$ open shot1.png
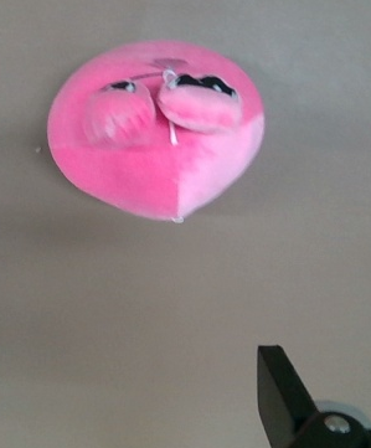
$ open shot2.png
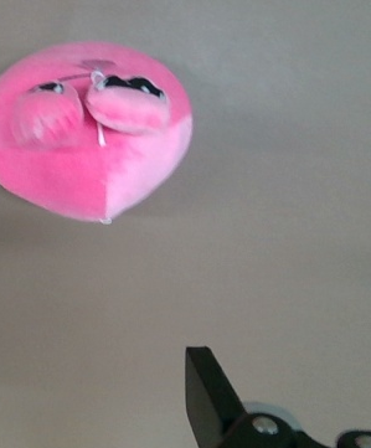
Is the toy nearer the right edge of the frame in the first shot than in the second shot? yes
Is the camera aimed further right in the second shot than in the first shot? yes
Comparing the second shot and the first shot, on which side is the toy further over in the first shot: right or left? right
